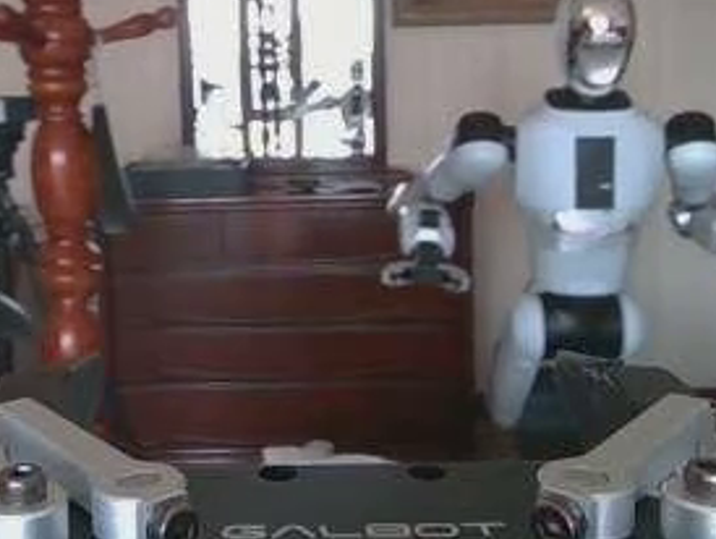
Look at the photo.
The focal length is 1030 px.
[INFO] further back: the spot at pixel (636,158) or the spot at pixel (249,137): the spot at pixel (249,137)
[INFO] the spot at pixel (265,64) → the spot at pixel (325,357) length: 101cm
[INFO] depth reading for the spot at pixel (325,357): 326cm
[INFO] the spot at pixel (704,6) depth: 354cm
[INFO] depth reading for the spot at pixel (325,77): 349cm
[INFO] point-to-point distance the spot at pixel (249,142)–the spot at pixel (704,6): 163cm
